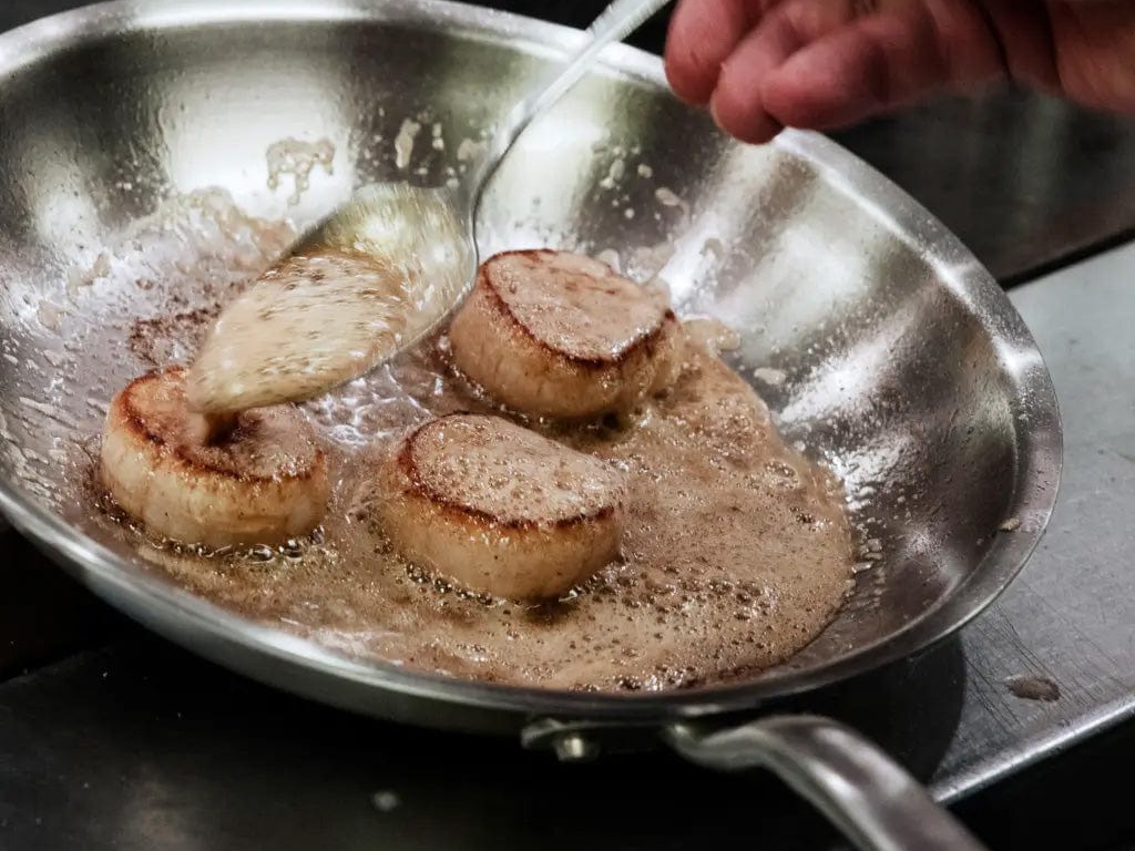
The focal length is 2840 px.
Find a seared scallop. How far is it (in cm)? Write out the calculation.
Position in the image: (500, 508)
Opposite edges: (384, 479), (619, 535)
Size in pixels = sqrt((619 - 384)^2 + (535 - 479)^2) = 242 px
Real size: about 4.7 cm
Distance from the camera = focal length * real size / size in pixels = 2840 * 4.7 / 242 = 55.2 cm
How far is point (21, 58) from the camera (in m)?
0.604
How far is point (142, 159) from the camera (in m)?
0.632
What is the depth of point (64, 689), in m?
0.519
